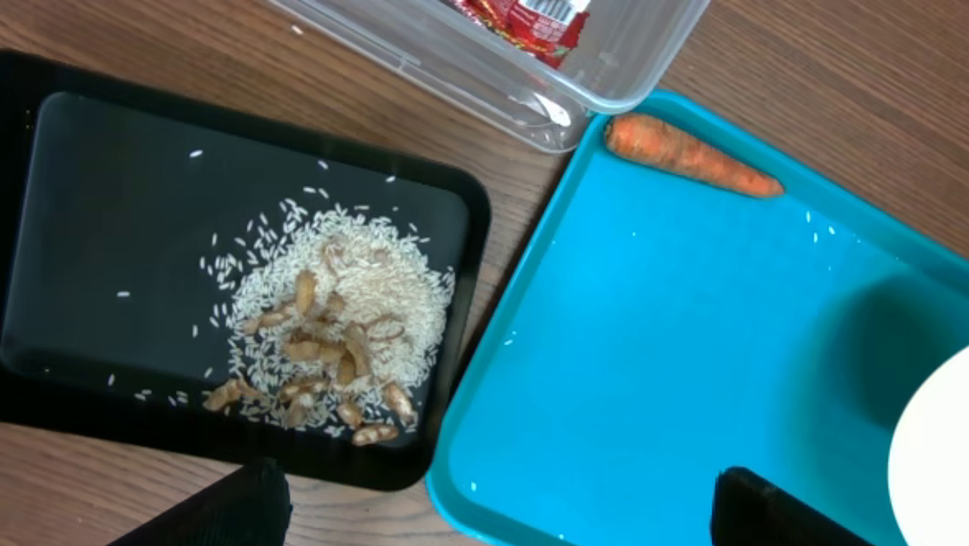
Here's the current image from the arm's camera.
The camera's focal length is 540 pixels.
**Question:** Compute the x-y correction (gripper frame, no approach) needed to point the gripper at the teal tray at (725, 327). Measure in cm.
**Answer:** right: 14.9 cm, down: 10.1 cm

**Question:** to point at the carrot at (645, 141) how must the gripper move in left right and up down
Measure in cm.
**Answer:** right: 8.2 cm, up: 1.8 cm

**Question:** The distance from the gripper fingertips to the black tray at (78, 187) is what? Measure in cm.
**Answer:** approx. 33.2 cm

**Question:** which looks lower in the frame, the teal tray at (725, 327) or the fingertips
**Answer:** the fingertips

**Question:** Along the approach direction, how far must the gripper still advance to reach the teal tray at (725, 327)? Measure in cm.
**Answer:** approx. 24.1 cm

